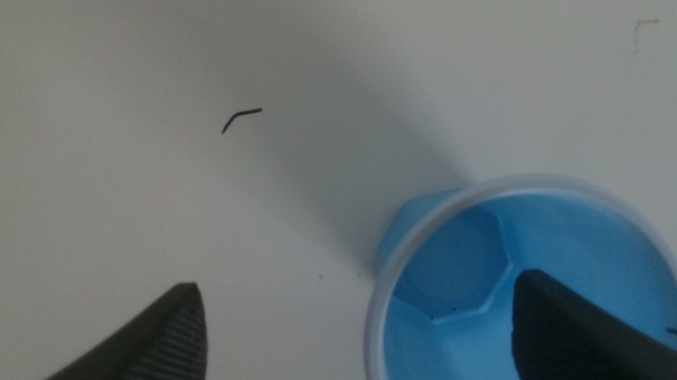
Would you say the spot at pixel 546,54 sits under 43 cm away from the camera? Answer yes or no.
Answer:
Yes
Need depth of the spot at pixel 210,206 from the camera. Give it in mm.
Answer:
183 mm
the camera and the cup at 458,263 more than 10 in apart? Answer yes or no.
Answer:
No
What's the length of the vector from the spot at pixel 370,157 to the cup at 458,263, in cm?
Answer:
5.0 cm
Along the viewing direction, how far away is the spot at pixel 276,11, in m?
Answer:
0.180 m
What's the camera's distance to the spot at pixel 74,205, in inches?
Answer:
7.2 in
